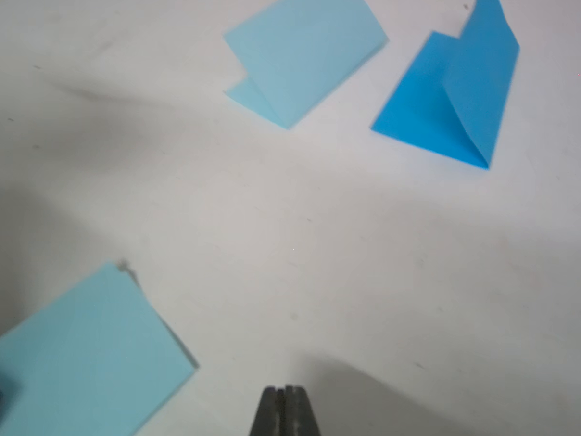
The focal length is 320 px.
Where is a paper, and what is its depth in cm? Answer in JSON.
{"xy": [305, 42], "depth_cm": 21.0}
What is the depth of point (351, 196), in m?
0.165
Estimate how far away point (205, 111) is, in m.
0.216
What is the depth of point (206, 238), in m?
0.158
